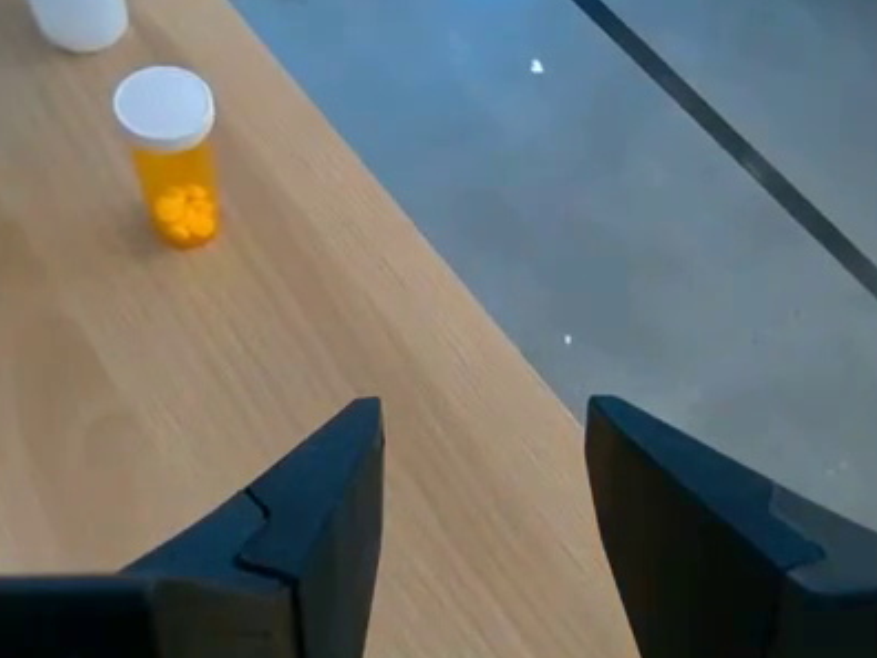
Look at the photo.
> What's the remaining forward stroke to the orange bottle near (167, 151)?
That'd be 0.106 metres.
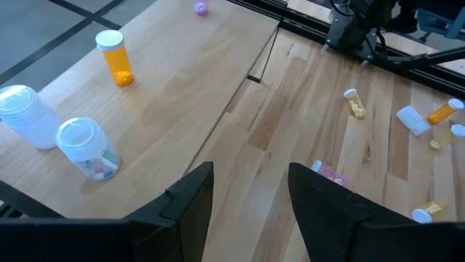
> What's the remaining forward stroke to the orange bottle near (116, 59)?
That'd be 0.171 metres.
